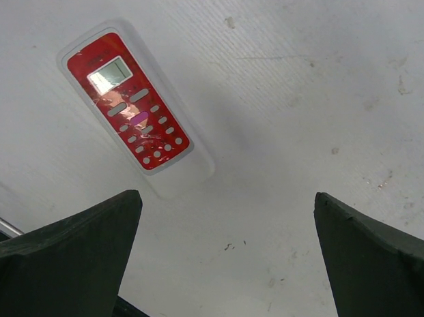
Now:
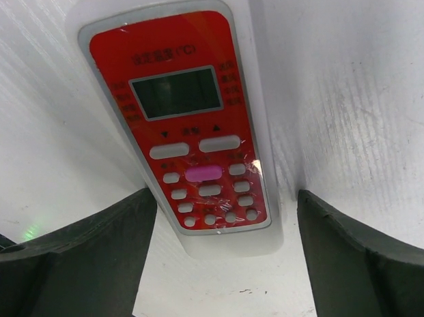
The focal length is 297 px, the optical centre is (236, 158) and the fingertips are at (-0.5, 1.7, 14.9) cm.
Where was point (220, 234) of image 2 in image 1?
[168, 166]
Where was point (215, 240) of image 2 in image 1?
[168, 174]
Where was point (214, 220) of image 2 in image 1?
[159, 153]
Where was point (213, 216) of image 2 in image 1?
[157, 151]
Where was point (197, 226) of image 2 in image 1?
[152, 163]
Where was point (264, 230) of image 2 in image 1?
[193, 153]
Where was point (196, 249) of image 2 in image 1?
[162, 187]
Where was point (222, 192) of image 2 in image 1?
[154, 128]
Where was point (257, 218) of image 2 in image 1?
[183, 142]
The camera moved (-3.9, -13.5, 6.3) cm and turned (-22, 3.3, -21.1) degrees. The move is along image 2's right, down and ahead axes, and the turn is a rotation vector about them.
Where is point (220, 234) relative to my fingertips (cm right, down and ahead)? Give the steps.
Same point in image 1: (168, 166)
Lens distortion: small
Corrected for the turn = (168, 166) rotated by (22, -3.3, 21.1) degrees = (168, 17)
Parallax in y = 17 - 234 = -217 px
Pixels from centre = 17 - 158 = -141 px
Depth = (focal length * move down - pixels from centre * move ahead) / parallax = (297 * (-13.5) - (-141) * 6.3) / (-217) = (-4009.5 - (-888.3)) / (-217) = -3121.2 / (-217) = 14.4 cm
Right of the camera = (x - centre x) * depth / focal length = (220 - 236) * 14.4 / 297 = -0.8 cm
Down from the camera = (y - centre y) * depth / focal length = (234 - 158) * 14.4 / 297 = 3.7 cm
From the fingertips = (right, down, depth) - fingertips = (-0.8, 3.7, 14.4) - (-0.5, 1.7, 14.9) = (-0.3, 2.0, -0.5) cm
If I closed now, would that point be between the fingertips? yes
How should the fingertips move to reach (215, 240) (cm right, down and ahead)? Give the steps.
Same point in image 1: (168, 174)
Lens distortion: small
Corrected for the turn = (168, 174) rotated by (22, -3.3, 21.1) degrees = (165, 26)
Parallax in y = 26 - 240 = -214 px
Pixels from centre = 26 - 158 = -132 px
Depth = (focal length * move down - pixels from centre * move ahead) / parallax = (297 * (-13.5) - (-132) * 6.3) / (-214) = (-4009.5 - (-831.6)) / (-214) = -3177.9 / (-214) = 14.8 cm
Right of the camera = (x - centre x) * depth / focal length = (215 - 236) * 14.8 / 297 = -1.0 cm
Down from the camera = (y - centre y) * depth / focal length = (240 - 158) * 14.8 / 297 = 4.1 cm
From the fingertips = (right, down, depth) - fingertips = (-1.0, 4.1, 14.8) - (-0.5, 1.7, 14.9) = (-0.5, 2.4, -0.1) cm
If I closed now, would that point be between the fingertips? maybe
